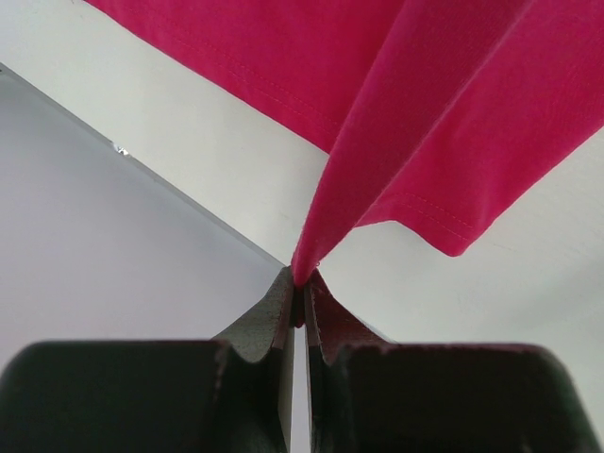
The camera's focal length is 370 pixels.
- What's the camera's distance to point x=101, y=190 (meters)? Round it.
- I'd say 0.38 meters.
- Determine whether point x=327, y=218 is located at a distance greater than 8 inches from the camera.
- no
